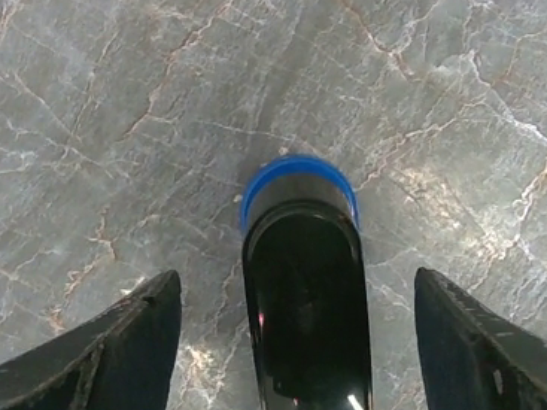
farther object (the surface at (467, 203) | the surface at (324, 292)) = surface at (467, 203)
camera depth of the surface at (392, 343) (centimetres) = 19.1
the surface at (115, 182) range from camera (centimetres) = 18.9
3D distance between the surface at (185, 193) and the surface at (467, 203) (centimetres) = 9.1
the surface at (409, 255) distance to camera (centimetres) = 18.8
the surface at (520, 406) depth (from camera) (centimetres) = 7.7
